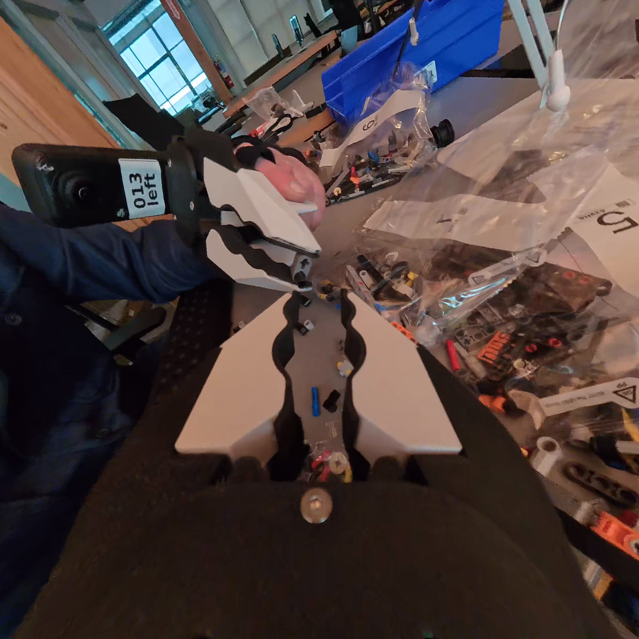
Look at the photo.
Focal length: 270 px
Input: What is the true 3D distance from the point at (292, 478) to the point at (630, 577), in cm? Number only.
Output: 15.6
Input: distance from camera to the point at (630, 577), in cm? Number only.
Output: 8.3
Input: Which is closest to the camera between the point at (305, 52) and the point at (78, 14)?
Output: point at (305, 52)
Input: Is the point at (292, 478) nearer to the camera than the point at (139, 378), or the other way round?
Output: point at (292, 478)
